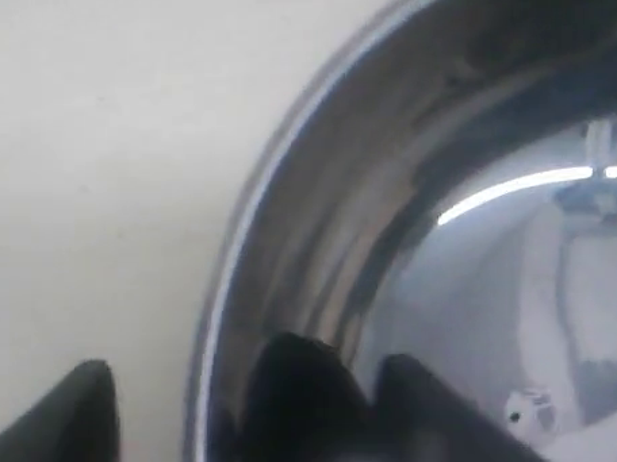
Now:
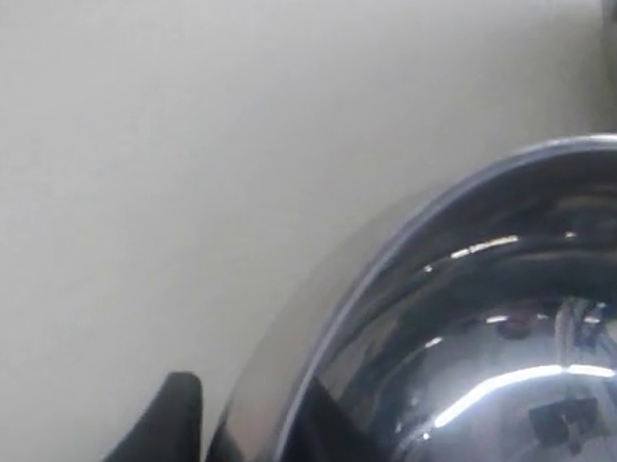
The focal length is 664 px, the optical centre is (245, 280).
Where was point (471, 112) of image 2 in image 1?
out of view
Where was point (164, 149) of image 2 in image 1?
out of view
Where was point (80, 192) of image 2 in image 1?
out of view
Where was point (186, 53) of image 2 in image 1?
out of view
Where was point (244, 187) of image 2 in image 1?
out of view
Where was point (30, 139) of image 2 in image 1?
out of view
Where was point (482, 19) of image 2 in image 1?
out of view
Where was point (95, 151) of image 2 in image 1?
out of view
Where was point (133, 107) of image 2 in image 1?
out of view
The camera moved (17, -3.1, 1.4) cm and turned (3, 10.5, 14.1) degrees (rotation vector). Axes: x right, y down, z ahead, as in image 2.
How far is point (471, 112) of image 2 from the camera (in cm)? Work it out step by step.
In image 1: out of view, so can't triangulate
Depth by eye ≈ 21.1 cm
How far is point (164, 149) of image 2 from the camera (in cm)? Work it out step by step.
In image 1: out of view, so can't triangulate
Depth by eye ≈ 18.9 cm
